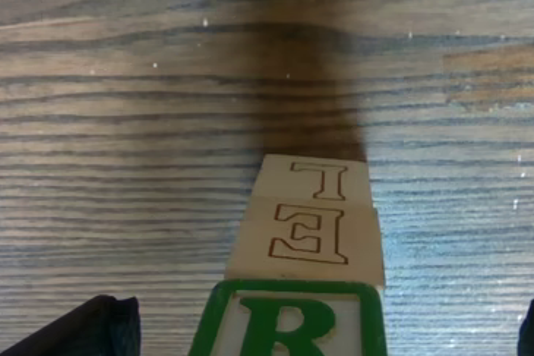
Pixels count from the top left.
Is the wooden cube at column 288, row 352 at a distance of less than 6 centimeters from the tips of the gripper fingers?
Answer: yes
